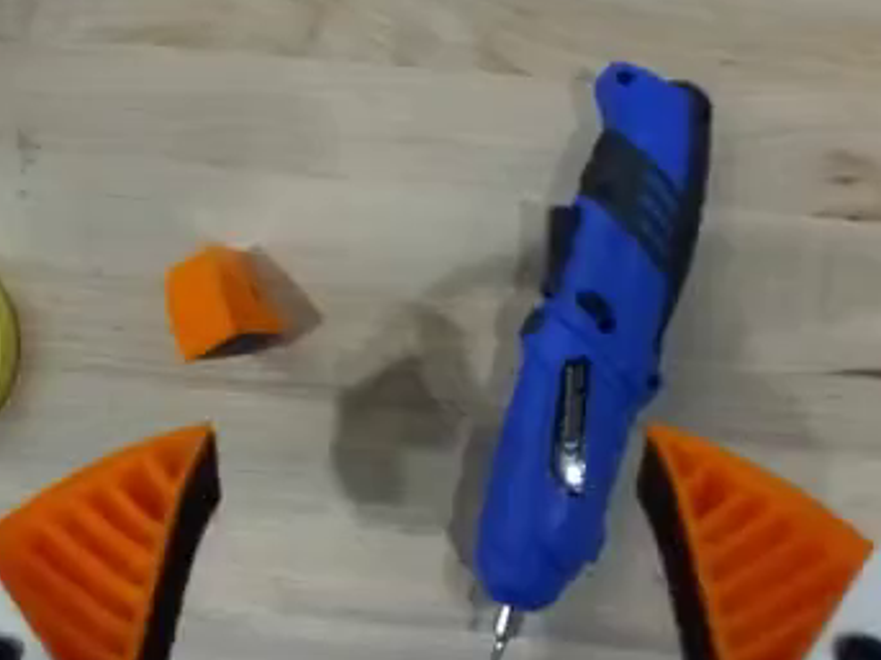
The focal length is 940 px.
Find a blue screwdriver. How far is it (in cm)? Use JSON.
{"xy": [581, 353], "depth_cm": 34.3}
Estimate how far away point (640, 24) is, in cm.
37.2
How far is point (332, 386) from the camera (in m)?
0.391
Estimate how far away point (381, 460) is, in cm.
39.2
